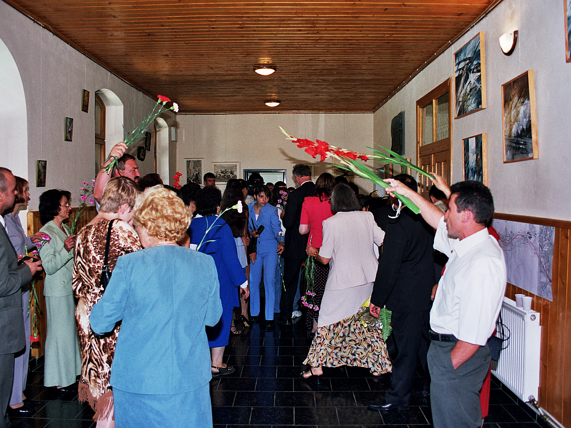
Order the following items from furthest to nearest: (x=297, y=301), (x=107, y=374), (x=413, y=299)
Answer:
(x=297, y=301) > (x=413, y=299) > (x=107, y=374)

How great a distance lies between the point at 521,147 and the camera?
3.77 m

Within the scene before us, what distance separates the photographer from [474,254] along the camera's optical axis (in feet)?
6.74

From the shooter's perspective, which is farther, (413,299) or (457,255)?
(413,299)

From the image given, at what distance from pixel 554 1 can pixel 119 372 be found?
12.1ft

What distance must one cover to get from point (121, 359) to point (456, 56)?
16.4 feet

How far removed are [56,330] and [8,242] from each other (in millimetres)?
1251

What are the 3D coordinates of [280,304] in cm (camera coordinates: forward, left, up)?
(587, 6, -117)

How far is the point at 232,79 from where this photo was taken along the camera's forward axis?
7.65 meters

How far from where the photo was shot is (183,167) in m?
11.3

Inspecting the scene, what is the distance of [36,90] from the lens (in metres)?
4.81

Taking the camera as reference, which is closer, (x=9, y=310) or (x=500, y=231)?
(x=9, y=310)

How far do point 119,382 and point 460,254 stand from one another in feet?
5.39

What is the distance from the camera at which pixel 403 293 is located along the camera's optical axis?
3420 millimetres

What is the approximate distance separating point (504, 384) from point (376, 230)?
5.53 feet

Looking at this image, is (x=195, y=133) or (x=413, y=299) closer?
(x=413, y=299)

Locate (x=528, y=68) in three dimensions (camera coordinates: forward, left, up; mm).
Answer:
(3677, -1974, 1178)

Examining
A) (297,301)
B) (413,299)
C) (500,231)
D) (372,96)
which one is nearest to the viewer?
(413,299)

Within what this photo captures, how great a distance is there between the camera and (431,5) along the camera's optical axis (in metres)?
4.43

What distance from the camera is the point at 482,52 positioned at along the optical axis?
181 inches

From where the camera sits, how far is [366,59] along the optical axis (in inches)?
253

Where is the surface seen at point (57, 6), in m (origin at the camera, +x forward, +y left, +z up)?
(4.51, 2.25, 2.05)

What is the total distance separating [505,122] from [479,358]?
2668 millimetres
